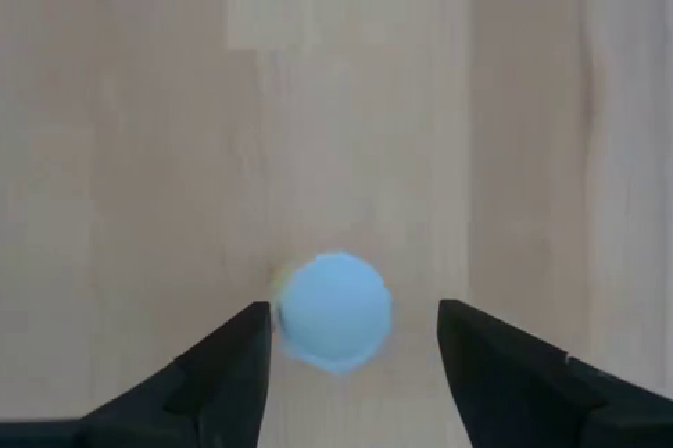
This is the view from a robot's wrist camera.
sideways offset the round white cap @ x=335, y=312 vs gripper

Left 0.005 m.

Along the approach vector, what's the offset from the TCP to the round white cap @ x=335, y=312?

0.010 m.

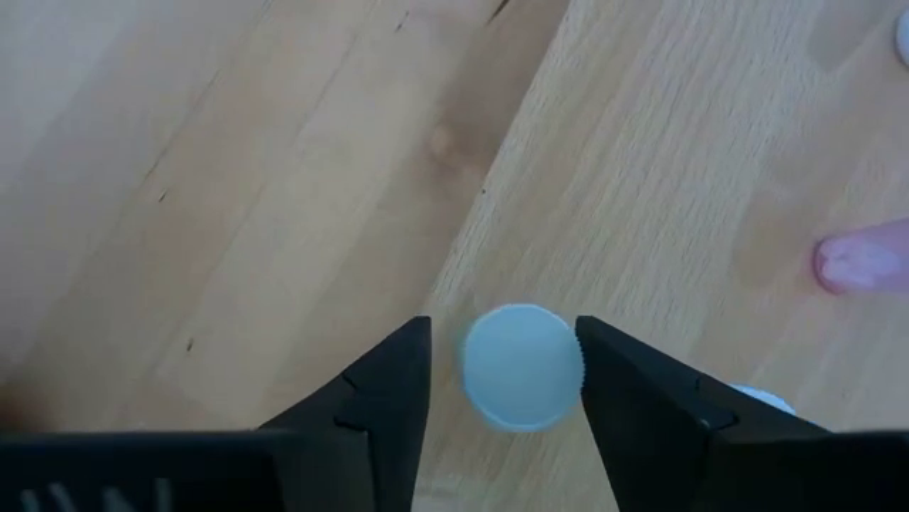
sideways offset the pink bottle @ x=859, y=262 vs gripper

Right 0.126 m.

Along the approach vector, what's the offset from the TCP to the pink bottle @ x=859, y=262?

0.049 m.

